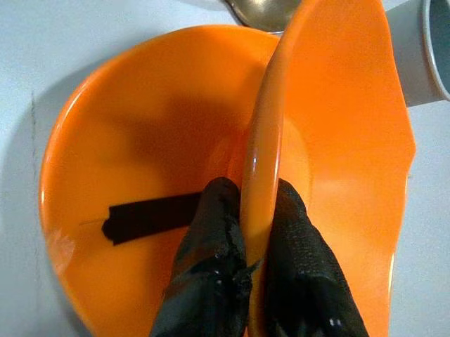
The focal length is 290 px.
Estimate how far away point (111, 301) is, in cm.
11.1
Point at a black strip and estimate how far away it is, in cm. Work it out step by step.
Pixel: (144, 217)
Edges: (149, 200), (156, 233)
Apparent span = √((156 - 149)² + (233 - 200)²) = 34 px
Real span ≈ 1.6 cm
Depth = focal length × real span / apparent span = 290 × 1.6 / 34 = 13.6 cm
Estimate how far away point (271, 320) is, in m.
0.061
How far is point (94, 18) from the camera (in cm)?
13.1
